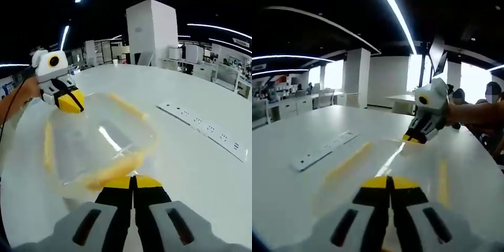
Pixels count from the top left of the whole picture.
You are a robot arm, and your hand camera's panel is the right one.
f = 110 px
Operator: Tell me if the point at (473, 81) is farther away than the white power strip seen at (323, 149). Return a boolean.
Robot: true
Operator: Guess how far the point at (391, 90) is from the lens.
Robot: 505.5 cm
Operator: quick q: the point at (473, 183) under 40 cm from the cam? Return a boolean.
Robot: true
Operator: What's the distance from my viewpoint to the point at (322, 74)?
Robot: 600.0 cm
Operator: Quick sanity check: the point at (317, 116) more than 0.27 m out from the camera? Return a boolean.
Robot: true
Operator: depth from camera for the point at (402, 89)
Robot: 484.0 cm
